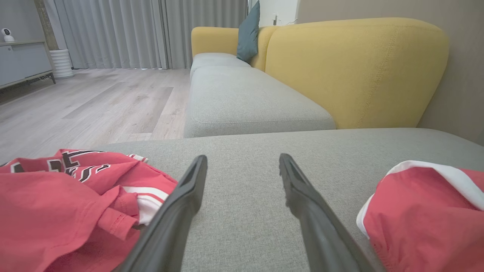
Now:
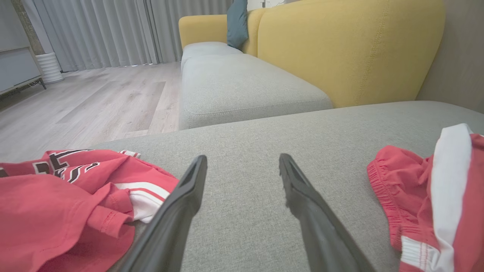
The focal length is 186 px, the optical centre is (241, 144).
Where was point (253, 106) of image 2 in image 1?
[258, 120]
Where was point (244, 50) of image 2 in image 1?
[252, 64]
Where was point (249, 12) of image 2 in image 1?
[261, 28]
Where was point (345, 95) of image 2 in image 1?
[348, 116]
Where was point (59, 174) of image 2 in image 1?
[70, 173]
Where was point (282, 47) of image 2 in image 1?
[290, 65]
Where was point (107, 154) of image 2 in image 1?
[117, 157]
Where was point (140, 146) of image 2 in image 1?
[147, 151]
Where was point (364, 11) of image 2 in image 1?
[371, 39]
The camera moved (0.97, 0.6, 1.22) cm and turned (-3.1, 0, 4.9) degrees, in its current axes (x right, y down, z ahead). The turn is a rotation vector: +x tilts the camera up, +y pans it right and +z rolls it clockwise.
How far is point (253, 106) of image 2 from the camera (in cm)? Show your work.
In image 1: (258, 120)
Lens distortion: small
Without the rotation = (258, 120) rotated by (3.1, 0, -4.9) degrees = (256, 108)
Shift in x = 256 - 253 = 3 px, too small to triangulate
Depth: about 61.0 cm
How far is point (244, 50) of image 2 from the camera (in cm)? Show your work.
In image 1: (252, 64)
Lens distortion: small
Without the rotation = (252, 64) rotated by (3.1, 0, -4.9) degrees = (245, 51)
Shift in x = 245 - 244 = 1 px, too small to triangulate
Depth: about 178.6 cm
